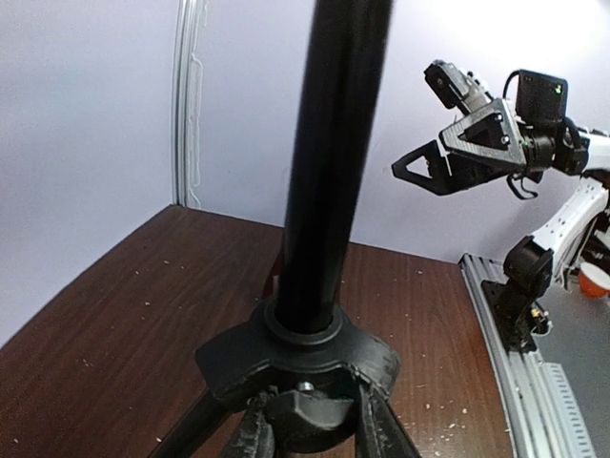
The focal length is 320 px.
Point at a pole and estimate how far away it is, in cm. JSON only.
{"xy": [348, 37], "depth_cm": 5.7}
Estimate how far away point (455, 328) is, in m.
0.49
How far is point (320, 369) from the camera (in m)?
0.09
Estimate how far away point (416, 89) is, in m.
0.58
